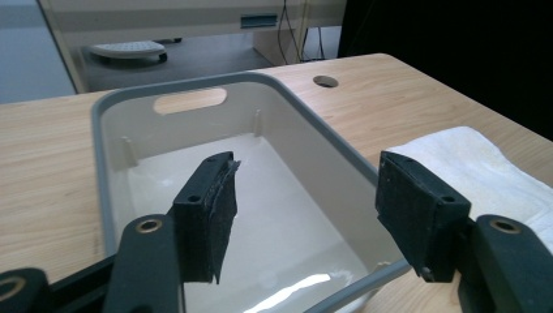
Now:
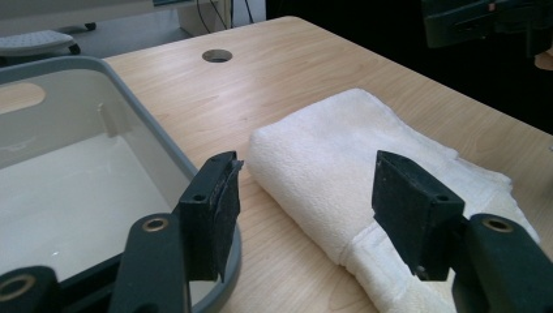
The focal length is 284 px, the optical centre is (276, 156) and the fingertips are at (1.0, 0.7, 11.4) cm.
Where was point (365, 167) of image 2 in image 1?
[488, 191]
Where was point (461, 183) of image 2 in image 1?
out of view
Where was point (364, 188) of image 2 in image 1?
[489, 208]
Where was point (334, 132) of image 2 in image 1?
[453, 160]
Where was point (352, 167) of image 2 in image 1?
[477, 190]
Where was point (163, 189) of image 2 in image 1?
[307, 186]
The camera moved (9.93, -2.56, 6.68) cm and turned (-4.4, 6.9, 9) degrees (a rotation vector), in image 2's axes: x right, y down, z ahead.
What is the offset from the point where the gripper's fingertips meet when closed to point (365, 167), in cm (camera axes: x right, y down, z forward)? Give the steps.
In image 1: (488, 191)
Lens distortion: small
Corrected for the turn = (488, 191) rotated by (4.4, -6.9, -9) degrees = (440, 139)
Shift in x = 440 - 365 = 75 px
Pixels from centre = 440 - 276 = 164 px
Depth = (focal length * move right - pixels from centre * move ahead) / shift = (284 * 9.93 - 164 * 6.68) / 75 = (2820.12 - 1095.52) / 75 = 1724.6 / 75 = 23.0 cm
Right of the camera = (x - centre x) * depth / focal length = (365 - 276) * 23.0 / 284 = 7.2 cm
Down from the camera = (y - centre y) * depth / focal length = (167 - 156) * 23.0 / 284 = 0.9 cm
Offset = (right, down, depth) - fingertips = (7.2, 0.9, 23.0) - (1.0, 0.7, 11.4) = (6.2, 0.2, 11.6) cm
Between the fingers? no
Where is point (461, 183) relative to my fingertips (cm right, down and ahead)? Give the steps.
In image 1: out of view, so can't triangulate
Depth by eye ≈ 24.1 cm
Right of the camera = (x - centre x) * depth / focal length = (461 - 276) * 24.1 / 284 = 15.7 cm
Down from the camera = (y - centre y) * depth / focal length = (183 - 156) * 24.1 / 284 = 2.3 cm
Offset = (right, down, depth) - fingertips = (15.7, 2.3, 24.1) - (1.0, 0.7, 11.4) = (14.7, 1.6, 12.7) cm
Between the fingers? no
